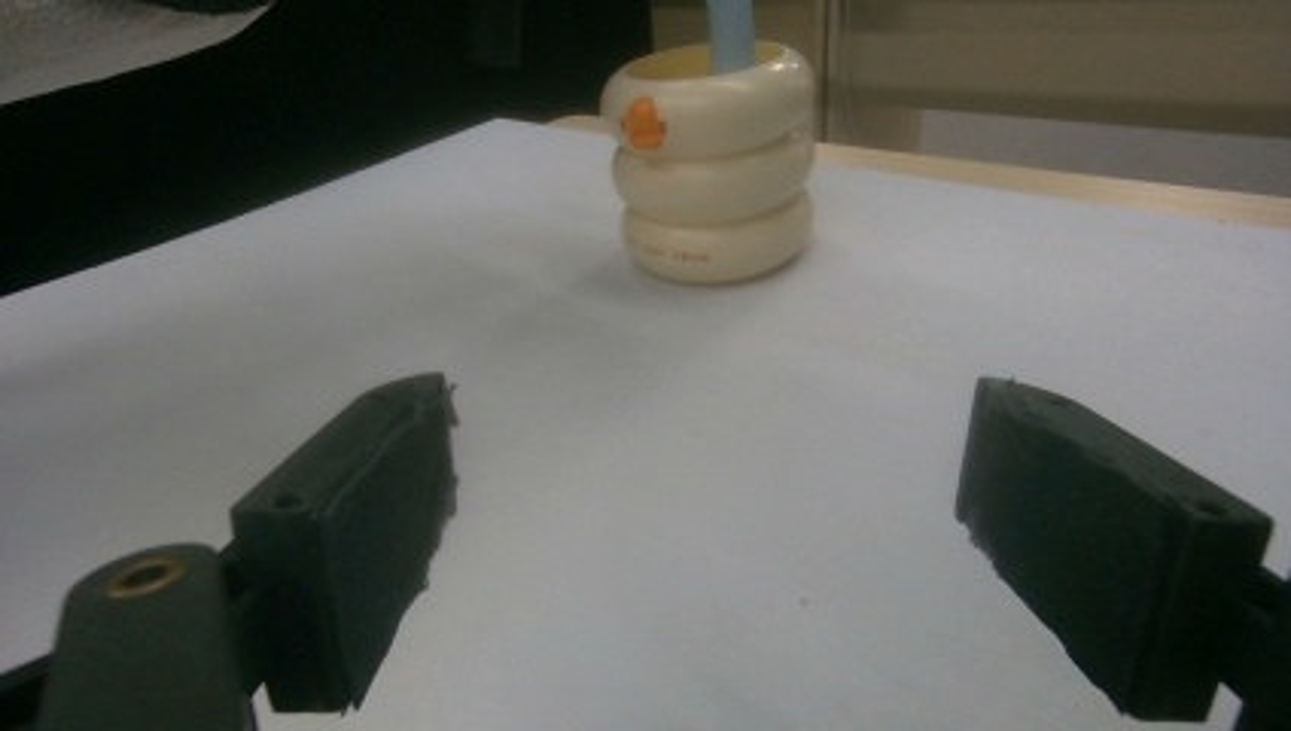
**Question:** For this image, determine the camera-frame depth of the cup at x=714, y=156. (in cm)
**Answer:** 30 cm, roughly.

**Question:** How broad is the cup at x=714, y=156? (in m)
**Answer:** Best guess: 0.10 m.

